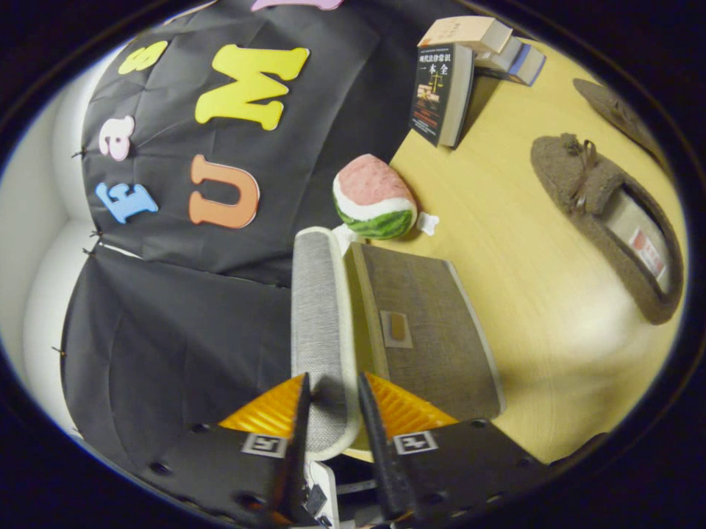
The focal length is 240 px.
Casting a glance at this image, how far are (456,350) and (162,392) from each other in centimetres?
113.4

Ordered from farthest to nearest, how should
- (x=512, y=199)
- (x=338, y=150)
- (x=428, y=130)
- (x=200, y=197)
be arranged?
(x=200, y=197), (x=338, y=150), (x=428, y=130), (x=512, y=199)

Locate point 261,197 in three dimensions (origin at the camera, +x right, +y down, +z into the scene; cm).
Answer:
(-34.4, -29.5, 82.0)

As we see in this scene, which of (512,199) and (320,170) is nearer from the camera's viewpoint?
(512,199)

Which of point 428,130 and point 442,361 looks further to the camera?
point 428,130

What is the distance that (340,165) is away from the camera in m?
0.74

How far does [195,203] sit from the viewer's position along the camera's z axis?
2.638 feet

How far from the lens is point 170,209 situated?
0.80m

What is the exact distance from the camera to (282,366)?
0.90 m

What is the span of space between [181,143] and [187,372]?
1066 mm

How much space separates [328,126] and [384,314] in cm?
69.5

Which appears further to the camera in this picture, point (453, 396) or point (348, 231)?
point (348, 231)

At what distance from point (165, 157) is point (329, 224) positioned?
2.554 feet

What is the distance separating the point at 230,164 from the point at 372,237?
0.63m

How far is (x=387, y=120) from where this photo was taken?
24.03 inches

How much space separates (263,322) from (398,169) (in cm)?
88.4

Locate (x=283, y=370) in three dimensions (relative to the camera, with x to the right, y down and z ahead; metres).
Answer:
(-0.294, 0.526, 0.895)

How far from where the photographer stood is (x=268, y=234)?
0.96 m

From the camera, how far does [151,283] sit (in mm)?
831

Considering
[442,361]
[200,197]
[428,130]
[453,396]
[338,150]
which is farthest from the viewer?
[200,197]

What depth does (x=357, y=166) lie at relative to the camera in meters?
0.51

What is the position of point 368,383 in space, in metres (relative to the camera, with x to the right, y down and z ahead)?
(0.010, 0.080, 0.123)

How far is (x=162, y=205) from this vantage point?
2.557 ft
